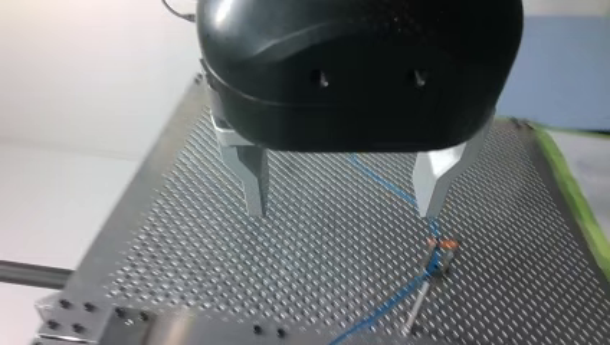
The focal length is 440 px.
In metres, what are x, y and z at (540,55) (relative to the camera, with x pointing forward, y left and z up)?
(1.091, -0.573, 0.326)

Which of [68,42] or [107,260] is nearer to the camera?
[107,260]

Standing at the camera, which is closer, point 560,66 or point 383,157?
point 383,157

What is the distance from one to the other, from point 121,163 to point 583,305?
1.66m

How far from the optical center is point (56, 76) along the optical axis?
1.60 m

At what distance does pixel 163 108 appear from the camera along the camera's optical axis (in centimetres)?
163.2

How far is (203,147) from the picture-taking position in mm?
840

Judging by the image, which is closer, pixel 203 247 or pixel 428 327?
pixel 428 327

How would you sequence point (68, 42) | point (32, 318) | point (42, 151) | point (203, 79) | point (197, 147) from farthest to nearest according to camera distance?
point (42, 151) → point (68, 42) → point (32, 318) → point (203, 79) → point (197, 147)

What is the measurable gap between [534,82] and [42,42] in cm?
155.8

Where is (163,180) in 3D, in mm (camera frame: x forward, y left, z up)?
(752, 252, 10)

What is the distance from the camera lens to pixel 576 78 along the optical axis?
1.08m

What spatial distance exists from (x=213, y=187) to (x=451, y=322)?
1.414 ft

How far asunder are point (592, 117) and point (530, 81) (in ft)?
0.57

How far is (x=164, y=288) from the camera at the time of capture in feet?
1.92

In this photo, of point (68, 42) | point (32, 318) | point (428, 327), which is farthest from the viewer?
point (68, 42)

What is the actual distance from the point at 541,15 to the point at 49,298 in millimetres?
1234

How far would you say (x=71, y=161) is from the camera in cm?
177.3

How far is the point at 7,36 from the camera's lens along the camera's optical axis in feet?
4.96

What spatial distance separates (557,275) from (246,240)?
487 millimetres

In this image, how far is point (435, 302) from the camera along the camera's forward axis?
2.027 feet

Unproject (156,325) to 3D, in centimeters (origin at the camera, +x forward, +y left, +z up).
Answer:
(54.1, 19.0, -17.2)

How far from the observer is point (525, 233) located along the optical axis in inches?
29.72
